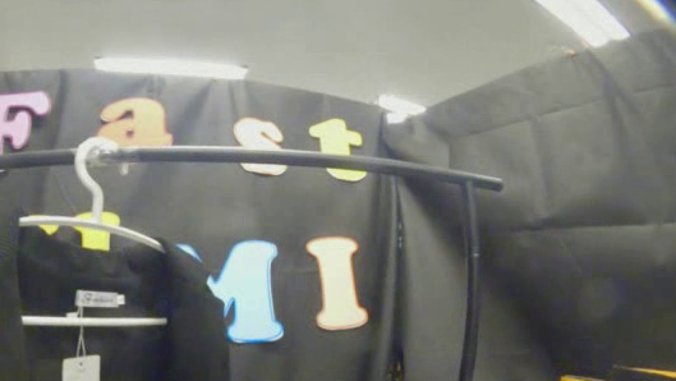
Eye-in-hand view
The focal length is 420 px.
Has point (150, 223) got more than 70 centimeters of space between it and the camera?
a) Yes
b) No
a
whats closer to the camera the black rail @ (162, 155) or point (446, 265)
a) point (446, 265)
b) the black rail @ (162, 155)
b
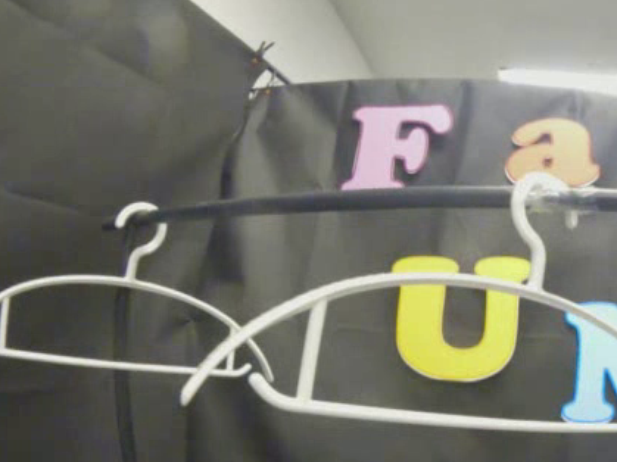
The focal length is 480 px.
Has point (435, 400) got more than 60 centimeters of space between it and the camera?
a) Yes
b) No
a
whats closer to the camera point (451, 303) or point (446, 140)
a) point (451, 303)
b) point (446, 140)
a
